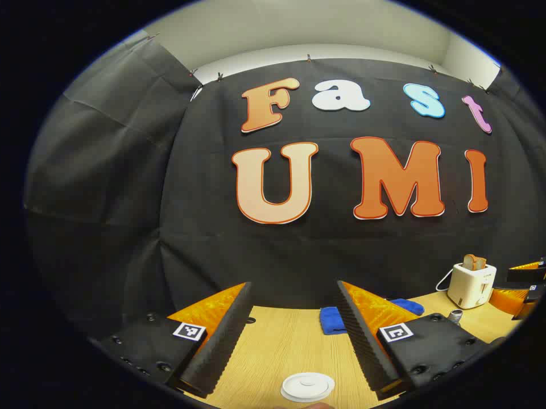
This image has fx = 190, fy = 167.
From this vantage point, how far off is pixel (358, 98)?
57.9 centimetres, roughly.
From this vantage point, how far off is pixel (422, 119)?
46.8 centimetres, roughly.
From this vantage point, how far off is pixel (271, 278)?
62.9 centimetres, roughly.
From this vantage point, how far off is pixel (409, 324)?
5.1 centimetres, roughly.
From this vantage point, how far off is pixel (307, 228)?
60.5 centimetres, roughly.
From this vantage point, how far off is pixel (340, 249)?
57.1 centimetres, roughly.
